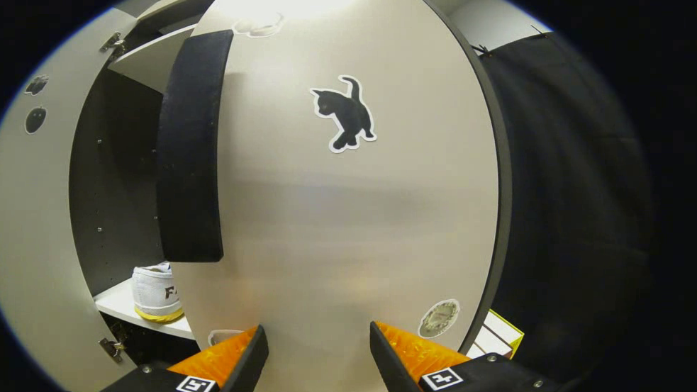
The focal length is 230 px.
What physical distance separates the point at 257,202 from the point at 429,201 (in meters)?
0.111

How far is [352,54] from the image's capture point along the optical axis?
0.135 meters

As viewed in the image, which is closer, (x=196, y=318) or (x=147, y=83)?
(x=196, y=318)

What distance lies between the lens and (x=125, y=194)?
29.1 centimetres

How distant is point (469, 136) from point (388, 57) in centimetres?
9.1

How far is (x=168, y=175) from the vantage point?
86 millimetres

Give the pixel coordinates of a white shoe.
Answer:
(157, 293)

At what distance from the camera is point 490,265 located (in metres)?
0.171

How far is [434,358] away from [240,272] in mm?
126

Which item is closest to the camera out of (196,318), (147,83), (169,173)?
(169,173)

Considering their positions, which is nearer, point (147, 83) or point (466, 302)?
point (466, 302)

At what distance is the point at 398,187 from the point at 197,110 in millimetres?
127

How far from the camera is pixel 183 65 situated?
0.082m

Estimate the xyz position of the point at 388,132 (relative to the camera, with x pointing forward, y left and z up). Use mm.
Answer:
(141, -27, 46)

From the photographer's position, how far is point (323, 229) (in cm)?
13.3

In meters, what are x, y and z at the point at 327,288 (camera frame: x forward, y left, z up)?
(0.135, 0.012, -0.067)

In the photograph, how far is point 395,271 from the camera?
0.479ft

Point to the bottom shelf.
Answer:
[118,302]

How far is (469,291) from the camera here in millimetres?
167
